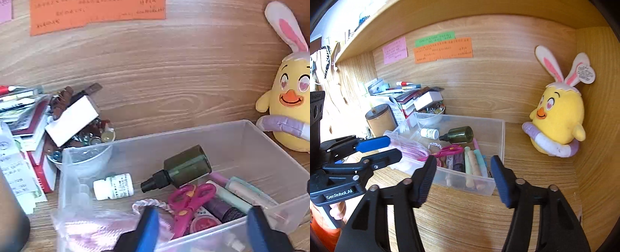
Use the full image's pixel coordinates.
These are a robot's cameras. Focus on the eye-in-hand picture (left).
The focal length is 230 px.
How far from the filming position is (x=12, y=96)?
0.28 metres

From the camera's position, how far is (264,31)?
1.219 feet

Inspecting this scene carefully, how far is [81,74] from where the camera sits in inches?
13.76

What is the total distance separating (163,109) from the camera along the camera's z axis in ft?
1.33

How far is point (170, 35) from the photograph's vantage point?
35.2 centimetres

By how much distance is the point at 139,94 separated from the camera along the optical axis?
386 millimetres

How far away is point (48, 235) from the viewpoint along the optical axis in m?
0.25

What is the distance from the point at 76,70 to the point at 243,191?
11.67 inches

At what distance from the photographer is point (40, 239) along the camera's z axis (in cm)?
24.4

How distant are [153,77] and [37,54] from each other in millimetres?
196

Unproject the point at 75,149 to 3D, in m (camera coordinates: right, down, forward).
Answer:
(-0.100, 0.027, 0.276)

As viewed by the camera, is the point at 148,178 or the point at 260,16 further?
the point at 260,16

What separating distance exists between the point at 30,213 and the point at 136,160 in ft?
0.58

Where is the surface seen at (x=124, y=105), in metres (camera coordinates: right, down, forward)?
(-0.052, -0.035, 0.388)

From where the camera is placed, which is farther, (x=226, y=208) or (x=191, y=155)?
(x=191, y=155)

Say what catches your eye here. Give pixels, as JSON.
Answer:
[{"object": "clear bin", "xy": [294, 211]}]

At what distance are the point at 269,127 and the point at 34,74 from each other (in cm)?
39.2
